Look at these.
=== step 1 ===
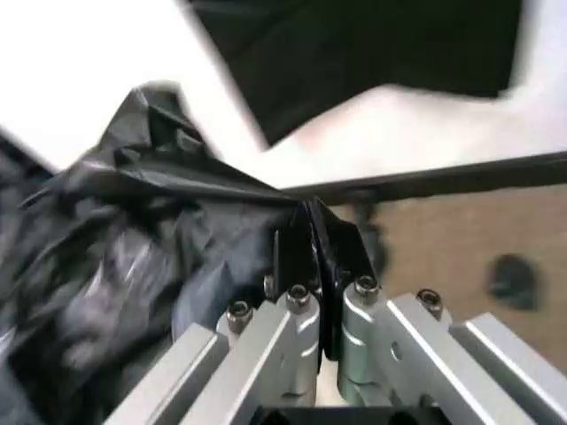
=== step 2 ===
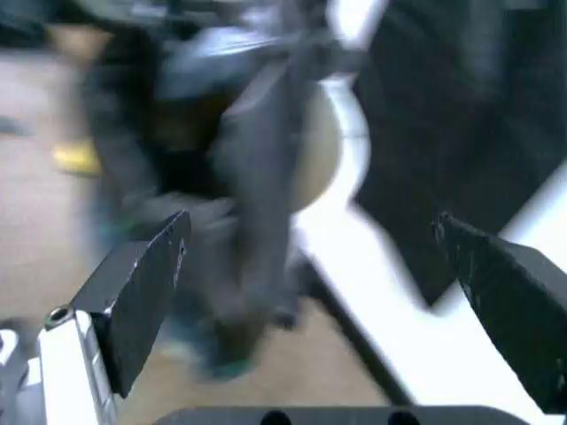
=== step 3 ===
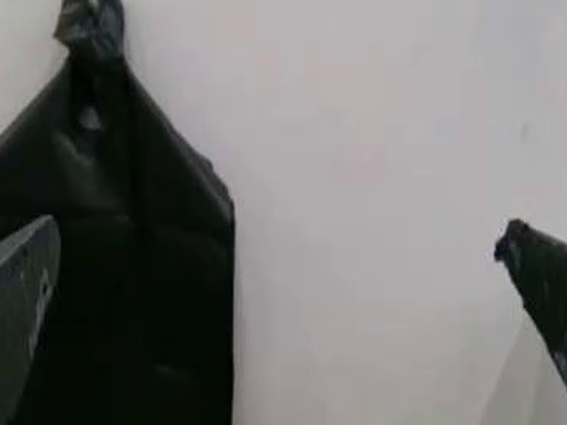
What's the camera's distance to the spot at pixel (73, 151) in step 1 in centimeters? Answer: 66.8 cm
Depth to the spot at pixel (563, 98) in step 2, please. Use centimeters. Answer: 32.4 cm
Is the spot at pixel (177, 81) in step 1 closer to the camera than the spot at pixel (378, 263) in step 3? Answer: Yes
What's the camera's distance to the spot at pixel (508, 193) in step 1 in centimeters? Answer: 44.5 cm
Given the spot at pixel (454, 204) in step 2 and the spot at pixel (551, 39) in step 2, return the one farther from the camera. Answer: The spot at pixel (454, 204) in step 2
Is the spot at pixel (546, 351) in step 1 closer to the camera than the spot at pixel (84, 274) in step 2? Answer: Yes
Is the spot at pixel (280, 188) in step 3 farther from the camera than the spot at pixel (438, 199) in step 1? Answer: Yes
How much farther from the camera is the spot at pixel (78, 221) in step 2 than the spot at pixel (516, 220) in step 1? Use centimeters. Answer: 9.4 cm
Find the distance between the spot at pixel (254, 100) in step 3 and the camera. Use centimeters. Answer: 55.2 cm
